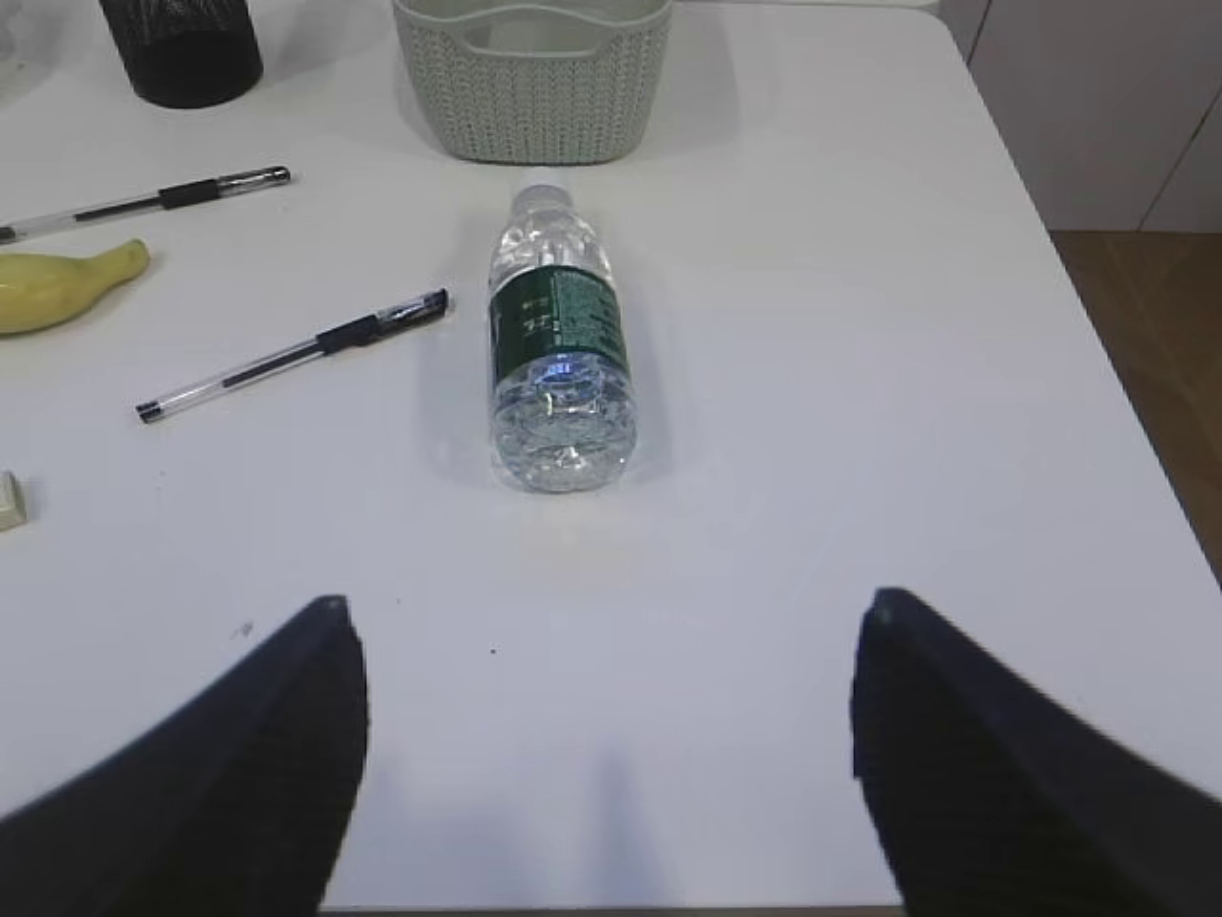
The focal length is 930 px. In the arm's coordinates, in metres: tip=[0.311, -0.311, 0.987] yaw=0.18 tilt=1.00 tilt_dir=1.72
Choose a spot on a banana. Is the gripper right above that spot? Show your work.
Banana: pixel (48, 291)
Going straight down, the gripper lands at: (566, 871)
Error right in the image ≈ -0.239 m
Error up in the image ≈ 0.249 m
Image right, in the arm's axes = (cos(yaw), sin(yaw)) = (cos(0.18), sin(0.18)) = (0.984, 0.179)
Image up, in the arm's axes = (-sin(yaw), cos(yaw)) = (-0.179, 0.984)
Move = error right × image right + error up × image up = -0.239 × (0.984, 0.179) + 0.249 × (-0.179, 0.984) = (-0.280, 0.202) m
Target = tip + move = (0.311, -0.311) + (-0.280, 0.202) = (0.031, -0.109) m
Length of the move = √((-0.280)² + 0.202²) = 0.345 m
Lined up (within 0.02 m)? 0.345 ≥ 0.02, so no
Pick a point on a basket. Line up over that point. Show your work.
Basket: pixel (527, 85)
Going straight down, the gripper lands at: (566, 871)
Error right in the image ≈ -0.022 m
Error up in the image ≈ 0.375 m
Image right, in the arm's axes = (cos(yaw), sin(yaw)) = (cos(0.18), sin(0.18)) = (0.984, 0.179)
Image up, in the arm's axes = (-sin(yaw), cos(yaw)) = (-0.179, 0.984)
Move = error right × image right + error up × image up = -0.022 × (0.984, 0.179) + 0.375 × (-0.179, 0.984) = (-0.089, 0.365) m
Target = tip + move = (0.311, -0.311) + (-0.089, 0.365) = (0.222, 0.054) m
Length of the move = √((-0.089)² + 0.365²) = 0.376 m
Lined up before the move (within 0.02 m)? 0.376 ≥ 0.02, so no
